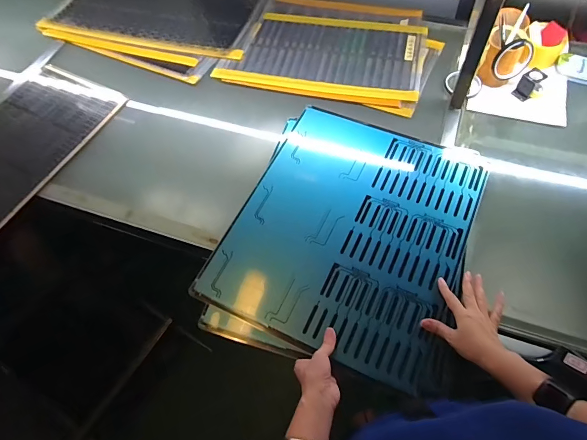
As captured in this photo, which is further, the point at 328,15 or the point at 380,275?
the point at 328,15

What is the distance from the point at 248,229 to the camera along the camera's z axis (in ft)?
2.338

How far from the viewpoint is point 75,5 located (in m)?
1.167

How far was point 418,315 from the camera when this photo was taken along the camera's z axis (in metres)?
0.592

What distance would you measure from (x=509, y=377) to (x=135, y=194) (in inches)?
30.77

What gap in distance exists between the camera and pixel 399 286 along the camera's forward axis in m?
0.620

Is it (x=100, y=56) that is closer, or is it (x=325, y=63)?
(x=325, y=63)

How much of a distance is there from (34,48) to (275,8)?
151.3 cm

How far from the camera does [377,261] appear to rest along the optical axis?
0.647m

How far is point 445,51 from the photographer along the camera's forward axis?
0.889 metres

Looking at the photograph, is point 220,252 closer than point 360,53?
Yes

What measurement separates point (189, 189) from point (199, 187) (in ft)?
0.075

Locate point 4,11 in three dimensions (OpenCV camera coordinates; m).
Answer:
(-1.331, -0.969, 1.778)

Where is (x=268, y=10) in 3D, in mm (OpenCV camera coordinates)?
(-70, -622, 1057)

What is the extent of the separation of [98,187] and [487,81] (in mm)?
961

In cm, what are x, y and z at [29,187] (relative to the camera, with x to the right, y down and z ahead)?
(-59.9, -7.3, 87.1)

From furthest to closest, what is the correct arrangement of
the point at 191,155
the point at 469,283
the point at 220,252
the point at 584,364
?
the point at 191,155
the point at 220,252
the point at 469,283
the point at 584,364

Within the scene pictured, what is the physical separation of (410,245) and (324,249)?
6.46 inches

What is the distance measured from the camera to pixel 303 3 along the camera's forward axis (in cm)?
104.0

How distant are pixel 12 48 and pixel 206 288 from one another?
6.388 feet

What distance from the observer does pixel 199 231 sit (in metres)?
0.740

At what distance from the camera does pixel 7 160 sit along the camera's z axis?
90.7 centimetres

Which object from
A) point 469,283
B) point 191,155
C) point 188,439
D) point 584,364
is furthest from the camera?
point 188,439
